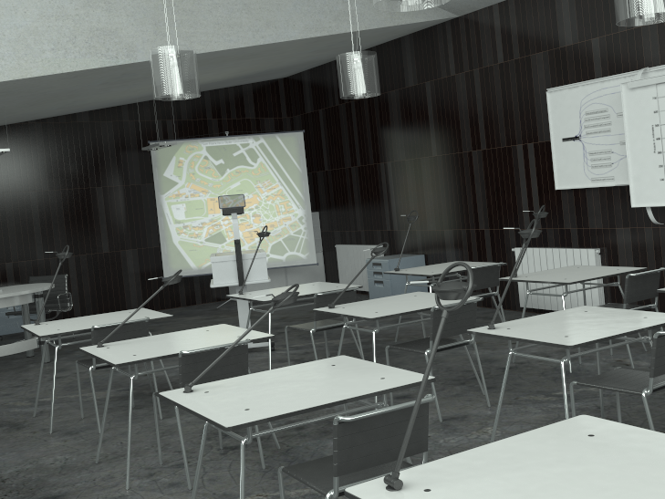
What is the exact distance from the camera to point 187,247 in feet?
34.6

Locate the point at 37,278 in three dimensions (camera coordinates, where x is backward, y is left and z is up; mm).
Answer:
(-9344, 3388, -332)

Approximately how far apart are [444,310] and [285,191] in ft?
28.5

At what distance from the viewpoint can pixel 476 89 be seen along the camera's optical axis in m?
8.75

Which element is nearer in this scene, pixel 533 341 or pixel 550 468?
pixel 550 468

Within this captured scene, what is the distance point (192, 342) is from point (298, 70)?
25.2 ft

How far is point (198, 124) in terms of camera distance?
37.8 feet

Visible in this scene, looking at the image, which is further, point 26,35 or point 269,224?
point 269,224

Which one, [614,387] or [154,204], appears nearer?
[614,387]

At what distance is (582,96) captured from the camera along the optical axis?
749 cm

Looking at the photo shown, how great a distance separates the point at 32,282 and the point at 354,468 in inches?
296

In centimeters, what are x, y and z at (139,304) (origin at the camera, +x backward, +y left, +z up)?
(-1110, 264, -74)

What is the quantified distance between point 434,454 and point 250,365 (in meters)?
2.97

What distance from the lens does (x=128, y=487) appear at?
419 centimetres

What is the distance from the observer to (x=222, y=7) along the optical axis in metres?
7.37

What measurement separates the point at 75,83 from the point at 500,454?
6.32m

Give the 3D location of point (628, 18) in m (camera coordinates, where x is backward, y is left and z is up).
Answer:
(-4.70, -1.74, 1.36)

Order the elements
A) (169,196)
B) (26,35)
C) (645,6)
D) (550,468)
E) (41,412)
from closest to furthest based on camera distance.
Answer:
1. (550,468)
2. (645,6)
3. (41,412)
4. (26,35)
5. (169,196)

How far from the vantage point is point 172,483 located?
422 cm

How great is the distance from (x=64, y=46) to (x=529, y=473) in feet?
18.8

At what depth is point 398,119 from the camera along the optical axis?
9992 millimetres

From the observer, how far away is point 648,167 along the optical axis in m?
6.77

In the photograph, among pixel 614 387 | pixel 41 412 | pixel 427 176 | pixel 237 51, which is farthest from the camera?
pixel 427 176
